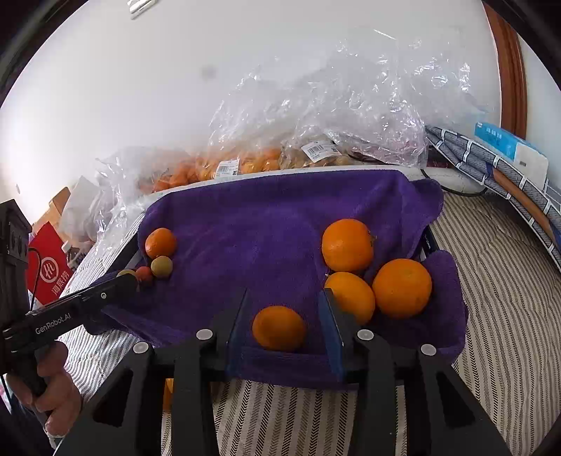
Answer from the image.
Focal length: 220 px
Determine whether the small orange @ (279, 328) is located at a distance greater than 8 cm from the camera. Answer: yes
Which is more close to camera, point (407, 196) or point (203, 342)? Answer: point (203, 342)
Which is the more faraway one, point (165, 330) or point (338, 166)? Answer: point (338, 166)
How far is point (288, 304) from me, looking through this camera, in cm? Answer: 15.8
